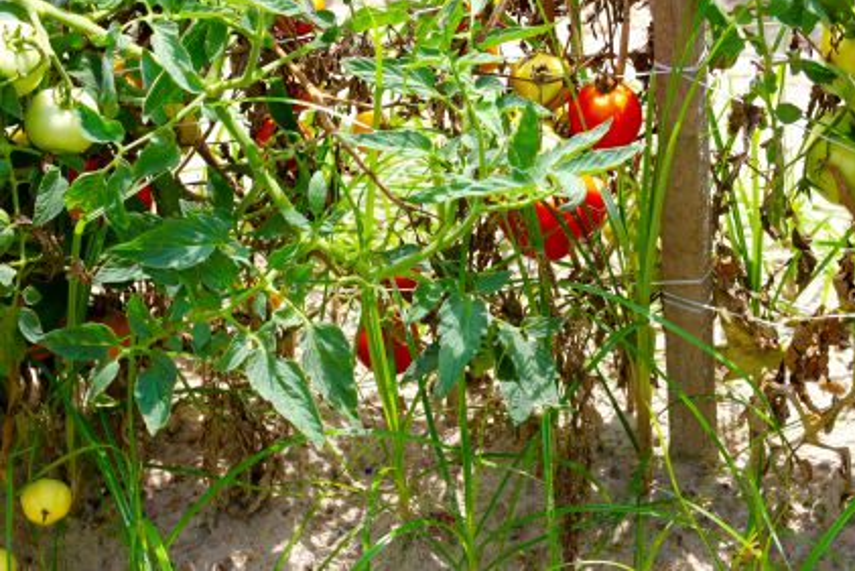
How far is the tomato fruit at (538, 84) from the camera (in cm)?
287.2
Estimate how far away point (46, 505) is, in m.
2.907
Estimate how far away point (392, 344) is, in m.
2.903
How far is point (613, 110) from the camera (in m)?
2.851
